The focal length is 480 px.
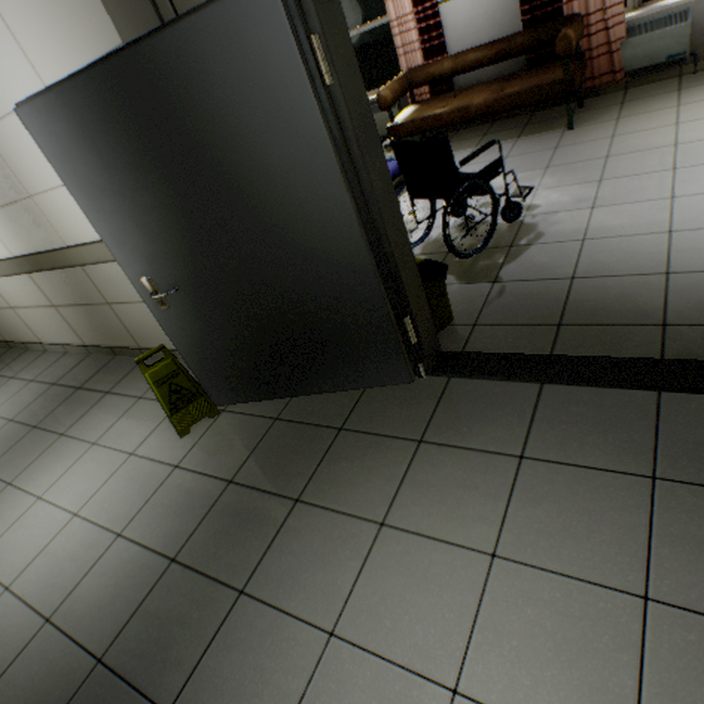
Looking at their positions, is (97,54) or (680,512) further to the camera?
(97,54)

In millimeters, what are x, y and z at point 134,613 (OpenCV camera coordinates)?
(-1044, 1255, 2219)

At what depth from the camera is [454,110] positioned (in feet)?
18.2

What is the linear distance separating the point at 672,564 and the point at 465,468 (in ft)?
2.73

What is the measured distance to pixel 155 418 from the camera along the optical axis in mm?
3516

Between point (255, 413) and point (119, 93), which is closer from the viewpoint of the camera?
point (119, 93)

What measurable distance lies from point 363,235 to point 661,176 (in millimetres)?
2902

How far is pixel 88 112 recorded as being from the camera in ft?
7.05

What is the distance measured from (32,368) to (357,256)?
468cm

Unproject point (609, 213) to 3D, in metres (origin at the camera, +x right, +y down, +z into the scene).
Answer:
(1.90, -1.03, 3.66)

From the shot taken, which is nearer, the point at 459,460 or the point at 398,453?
the point at 459,460

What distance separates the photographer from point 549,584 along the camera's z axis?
1763 millimetres

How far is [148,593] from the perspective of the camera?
229cm

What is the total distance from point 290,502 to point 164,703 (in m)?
0.96

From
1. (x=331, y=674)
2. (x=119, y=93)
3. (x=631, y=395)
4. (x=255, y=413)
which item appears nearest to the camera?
(x=331, y=674)

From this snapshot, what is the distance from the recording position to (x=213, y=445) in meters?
3.03

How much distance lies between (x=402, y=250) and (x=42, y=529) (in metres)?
2.82

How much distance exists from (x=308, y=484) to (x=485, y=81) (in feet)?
19.5

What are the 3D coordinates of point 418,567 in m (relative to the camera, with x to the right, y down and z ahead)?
(0.27, 0.89, 1.96)

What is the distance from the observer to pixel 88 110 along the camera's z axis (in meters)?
2.14

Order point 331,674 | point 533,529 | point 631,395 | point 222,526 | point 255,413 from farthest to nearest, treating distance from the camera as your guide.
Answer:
point 255,413 > point 222,526 > point 631,395 > point 533,529 > point 331,674

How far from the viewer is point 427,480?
2291 mm

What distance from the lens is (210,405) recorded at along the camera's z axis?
325 cm
